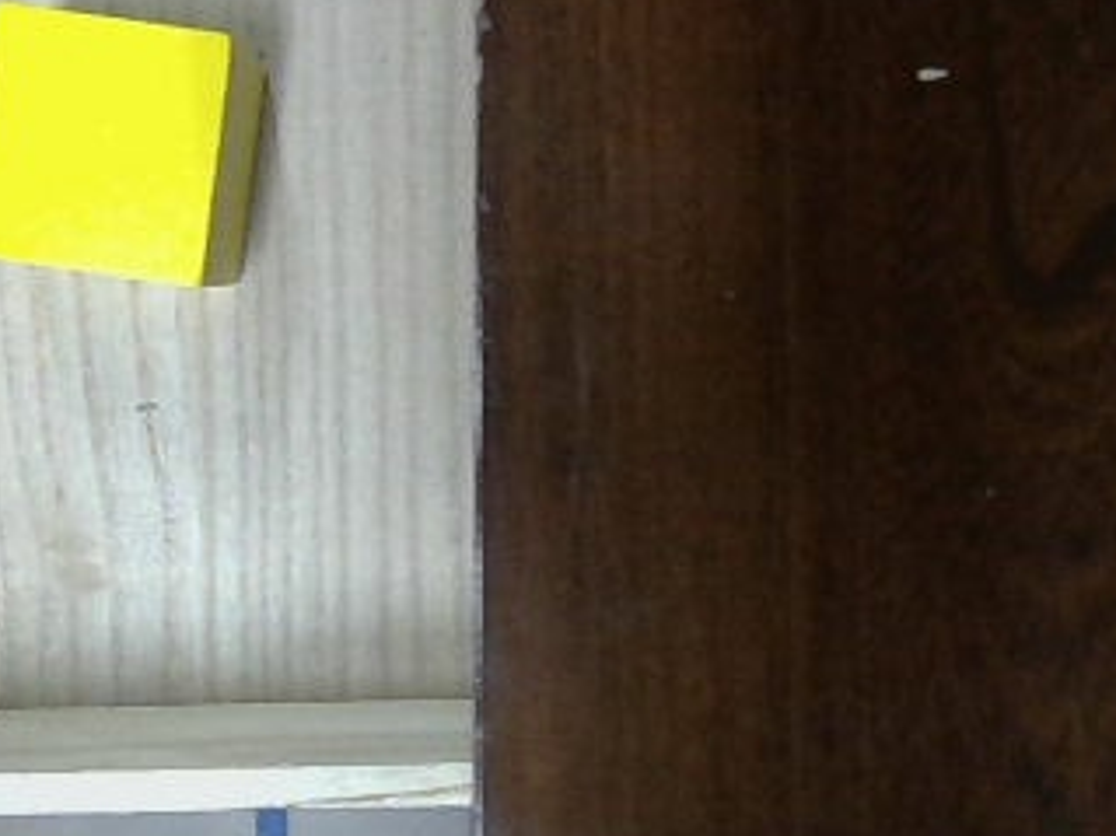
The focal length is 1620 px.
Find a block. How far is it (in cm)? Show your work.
Position in the image: (117, 138)
Endpoints: (100, 272), (131, 22)
Size in pixels = sqrt((131 - 100)**2 + (272 - 22)**2) = 252 px
Real size ~ 4.9 cm
Distance from the camera = focal length * real size / size in pixels = 1620 * 4.9 / 252 = 31.5 cm
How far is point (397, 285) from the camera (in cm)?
37.5
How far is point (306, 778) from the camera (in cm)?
34.4
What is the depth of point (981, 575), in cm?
29.6
